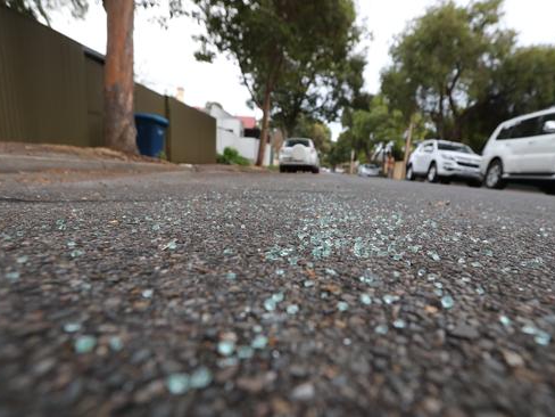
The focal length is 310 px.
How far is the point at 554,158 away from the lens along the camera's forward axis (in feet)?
17.7

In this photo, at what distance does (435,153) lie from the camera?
925 cm

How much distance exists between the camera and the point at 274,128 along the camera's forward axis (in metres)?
28.5

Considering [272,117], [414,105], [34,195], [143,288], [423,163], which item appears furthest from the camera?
[272,117]

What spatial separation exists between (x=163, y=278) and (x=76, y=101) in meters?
6.93

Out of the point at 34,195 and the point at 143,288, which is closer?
the point at 143,288

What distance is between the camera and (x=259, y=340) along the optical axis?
0.55 m

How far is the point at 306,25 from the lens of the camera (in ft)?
31.4

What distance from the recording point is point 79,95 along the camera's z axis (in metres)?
6.36

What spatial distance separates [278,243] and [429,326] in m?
0.69

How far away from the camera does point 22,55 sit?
16.9 feet

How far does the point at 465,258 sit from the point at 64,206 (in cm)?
207

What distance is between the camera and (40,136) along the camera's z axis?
558 centimetres

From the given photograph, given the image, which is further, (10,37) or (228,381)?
(10,37)

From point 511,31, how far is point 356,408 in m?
17.5

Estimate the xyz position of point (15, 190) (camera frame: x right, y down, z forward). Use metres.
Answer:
(-1.94, -0.13, 2.45)

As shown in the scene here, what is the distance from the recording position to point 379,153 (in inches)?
1532

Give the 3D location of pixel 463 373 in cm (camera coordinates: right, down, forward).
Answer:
(29, 26, 45)

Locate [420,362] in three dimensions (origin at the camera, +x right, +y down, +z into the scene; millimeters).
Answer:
(238, 255, 486)

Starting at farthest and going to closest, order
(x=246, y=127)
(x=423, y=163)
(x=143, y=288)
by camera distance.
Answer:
1. (x=246, y=127)
2. (x=423, y=163)
3. (x=143, y=288)

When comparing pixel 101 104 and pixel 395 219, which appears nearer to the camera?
pixel 395 219

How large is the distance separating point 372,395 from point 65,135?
7168 mm

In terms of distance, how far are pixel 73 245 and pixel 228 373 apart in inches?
33.9
